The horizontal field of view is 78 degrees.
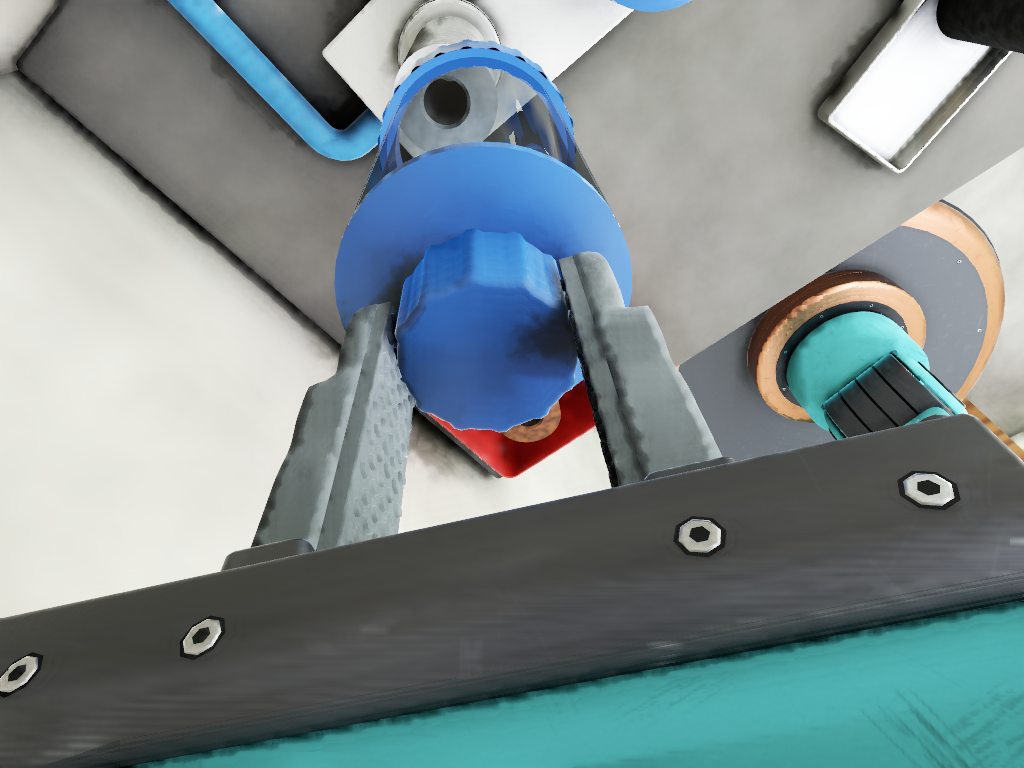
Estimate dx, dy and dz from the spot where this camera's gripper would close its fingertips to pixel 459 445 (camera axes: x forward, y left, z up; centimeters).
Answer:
(51.1, 4.9, -8.1)

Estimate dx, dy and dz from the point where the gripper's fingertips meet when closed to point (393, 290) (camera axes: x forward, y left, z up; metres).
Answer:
(0.003, 0.022, 0.006)

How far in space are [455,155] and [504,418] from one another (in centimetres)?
6.0

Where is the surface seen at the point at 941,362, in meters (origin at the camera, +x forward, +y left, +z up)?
(1.063, -0.724, 0.036)

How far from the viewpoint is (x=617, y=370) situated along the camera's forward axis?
0.340 feet

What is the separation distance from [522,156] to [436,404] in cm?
5.9

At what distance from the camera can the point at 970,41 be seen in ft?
1.438

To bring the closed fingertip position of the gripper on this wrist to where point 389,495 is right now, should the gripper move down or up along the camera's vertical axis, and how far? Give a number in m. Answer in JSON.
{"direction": "down", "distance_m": 0.036}

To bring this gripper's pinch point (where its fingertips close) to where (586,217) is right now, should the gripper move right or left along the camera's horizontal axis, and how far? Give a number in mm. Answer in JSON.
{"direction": "right", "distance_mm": 24}

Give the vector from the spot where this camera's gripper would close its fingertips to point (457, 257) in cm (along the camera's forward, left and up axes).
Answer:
(-1.4, 0.5, 1.1)

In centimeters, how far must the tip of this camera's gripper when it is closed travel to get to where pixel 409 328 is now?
2.5

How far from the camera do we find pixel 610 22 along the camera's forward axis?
16.15 inches

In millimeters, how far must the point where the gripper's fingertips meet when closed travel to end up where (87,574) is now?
270

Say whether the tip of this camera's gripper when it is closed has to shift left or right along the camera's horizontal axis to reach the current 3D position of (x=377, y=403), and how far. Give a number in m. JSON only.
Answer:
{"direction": "left", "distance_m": 0.019}

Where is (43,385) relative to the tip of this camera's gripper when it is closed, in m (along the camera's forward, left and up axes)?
(0.186, 0.244, -0.017)

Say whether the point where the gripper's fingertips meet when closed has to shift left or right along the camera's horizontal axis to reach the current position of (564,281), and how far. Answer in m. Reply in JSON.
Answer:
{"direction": "right", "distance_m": 0.018}

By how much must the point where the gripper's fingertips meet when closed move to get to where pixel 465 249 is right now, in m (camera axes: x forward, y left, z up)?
(-0.014, 0.004, 0.013)

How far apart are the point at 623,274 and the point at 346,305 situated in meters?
0.071

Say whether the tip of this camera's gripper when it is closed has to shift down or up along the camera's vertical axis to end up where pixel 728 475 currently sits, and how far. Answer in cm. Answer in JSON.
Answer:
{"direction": "down", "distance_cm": 2.6}

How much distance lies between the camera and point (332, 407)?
115mm
